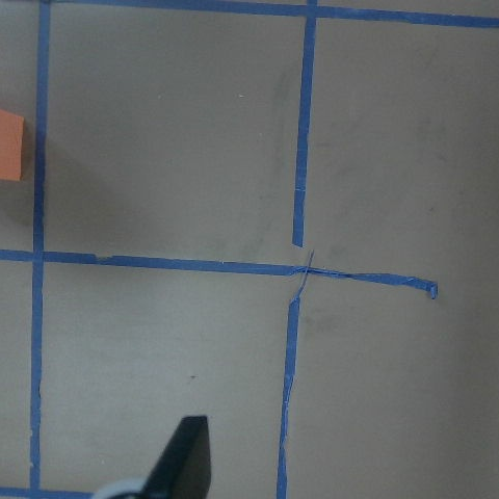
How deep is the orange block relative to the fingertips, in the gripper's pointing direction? 26.5 centimetres
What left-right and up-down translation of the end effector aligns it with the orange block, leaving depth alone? left 28.5 centimetres and up 13.7 centimetres
